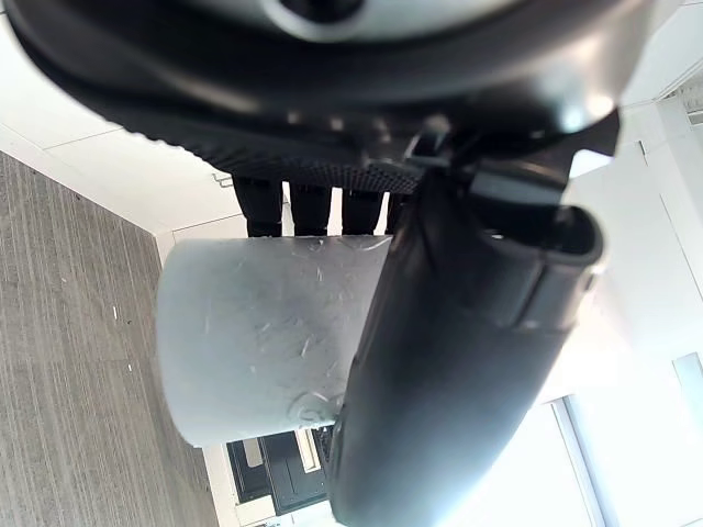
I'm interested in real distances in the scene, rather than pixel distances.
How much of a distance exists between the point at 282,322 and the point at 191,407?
31 millimetres

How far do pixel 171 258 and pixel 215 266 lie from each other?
0.041 ft

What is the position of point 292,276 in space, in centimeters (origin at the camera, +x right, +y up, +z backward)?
(-2.0, 0.0, -9.2)

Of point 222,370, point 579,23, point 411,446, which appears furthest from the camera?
point 222,370

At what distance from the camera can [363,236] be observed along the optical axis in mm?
103

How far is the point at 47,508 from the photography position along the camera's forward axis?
0.85 meters

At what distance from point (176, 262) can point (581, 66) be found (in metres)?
0.10

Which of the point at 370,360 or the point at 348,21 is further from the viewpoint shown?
the point at 370,360

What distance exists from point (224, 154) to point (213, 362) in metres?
0.05

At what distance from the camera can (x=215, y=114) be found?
0.162 feet

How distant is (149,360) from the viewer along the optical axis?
4.850 ft

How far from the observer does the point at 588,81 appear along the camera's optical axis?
4.6cm

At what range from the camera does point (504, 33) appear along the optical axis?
0.04 meters

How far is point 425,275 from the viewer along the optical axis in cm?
5.3

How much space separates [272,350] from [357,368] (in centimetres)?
2.8

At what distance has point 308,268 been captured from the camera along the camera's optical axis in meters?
0.09

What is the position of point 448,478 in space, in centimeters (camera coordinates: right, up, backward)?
(1.6, -3.9, -6.4)

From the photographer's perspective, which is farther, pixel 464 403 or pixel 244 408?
pixel 244 408

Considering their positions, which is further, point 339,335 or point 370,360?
point 339,335

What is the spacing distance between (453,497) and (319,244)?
7.0cm

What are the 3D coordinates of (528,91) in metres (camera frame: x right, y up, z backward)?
(0.022, 0.025, -0.045)

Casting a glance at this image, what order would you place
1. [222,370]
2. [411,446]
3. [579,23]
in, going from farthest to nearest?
[222,370] → [411,446] → [579,23]

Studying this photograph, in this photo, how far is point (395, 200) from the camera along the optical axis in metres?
0.11
